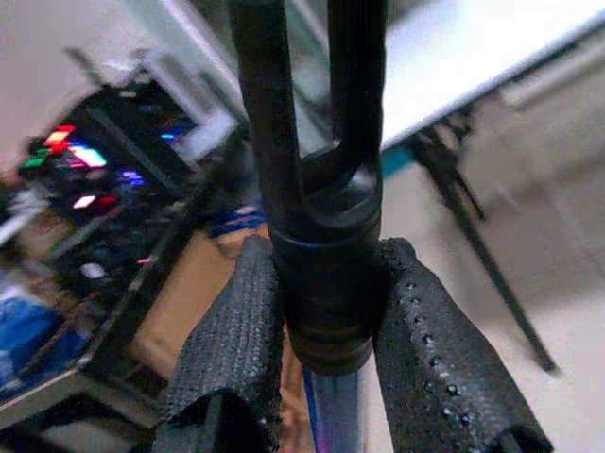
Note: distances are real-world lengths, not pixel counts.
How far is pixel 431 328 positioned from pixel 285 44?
0.052 m

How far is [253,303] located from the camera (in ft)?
0.230

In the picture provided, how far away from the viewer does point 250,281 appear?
7.7 cm

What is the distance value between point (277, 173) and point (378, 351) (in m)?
0.048

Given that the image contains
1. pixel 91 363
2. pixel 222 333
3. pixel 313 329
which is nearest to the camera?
pixel 222 333

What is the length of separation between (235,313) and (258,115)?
3.4 cm

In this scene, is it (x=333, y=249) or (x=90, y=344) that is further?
(x=90, y=344)

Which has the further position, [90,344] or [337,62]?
[90,344]

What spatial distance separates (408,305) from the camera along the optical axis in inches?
2.82

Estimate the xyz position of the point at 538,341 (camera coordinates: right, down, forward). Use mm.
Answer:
(537, 277, 872)

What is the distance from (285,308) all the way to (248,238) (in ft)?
0.067

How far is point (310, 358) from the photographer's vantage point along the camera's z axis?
97 millimetres

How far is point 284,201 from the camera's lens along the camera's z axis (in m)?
0.066

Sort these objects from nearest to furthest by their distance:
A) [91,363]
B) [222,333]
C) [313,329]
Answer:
[222,333], [313,329], [91,363]

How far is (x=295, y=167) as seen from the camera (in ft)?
0.207

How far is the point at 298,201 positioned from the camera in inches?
2.61

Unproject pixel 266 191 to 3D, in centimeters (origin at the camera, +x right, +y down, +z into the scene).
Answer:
(-0.7, -0.5, 6.6)

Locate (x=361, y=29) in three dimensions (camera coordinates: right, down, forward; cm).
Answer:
(1.0, -3.2, 6.4)

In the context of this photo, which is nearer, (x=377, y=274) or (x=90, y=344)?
(x=377, y=274)

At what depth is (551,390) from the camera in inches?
32.88

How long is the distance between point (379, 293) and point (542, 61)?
526 millimetres

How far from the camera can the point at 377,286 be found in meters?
0.083

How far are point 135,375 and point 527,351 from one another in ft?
3.062
